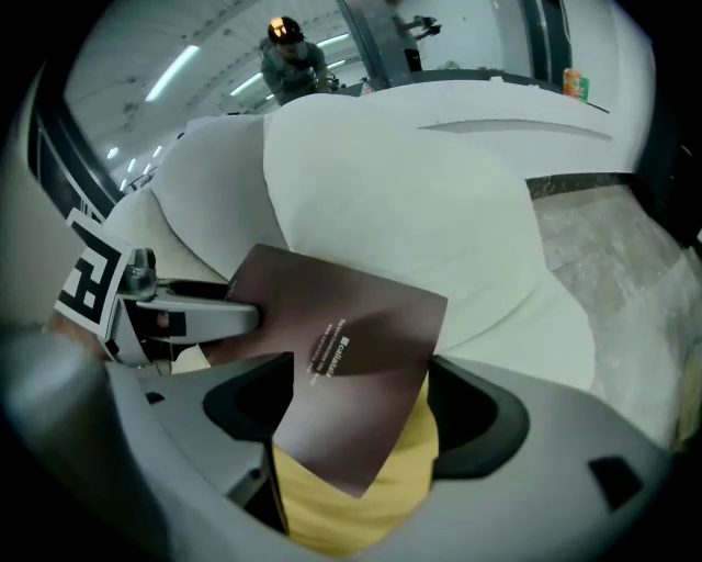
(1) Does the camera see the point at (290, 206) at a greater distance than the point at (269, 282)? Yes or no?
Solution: yes
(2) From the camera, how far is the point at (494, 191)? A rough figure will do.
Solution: ~125 millimetres
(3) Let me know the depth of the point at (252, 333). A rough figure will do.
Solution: ~135 millimetres
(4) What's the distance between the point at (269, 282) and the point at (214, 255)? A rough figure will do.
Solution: ~172 millimetres
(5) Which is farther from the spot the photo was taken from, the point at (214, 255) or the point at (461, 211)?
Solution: the point at (214, 255)
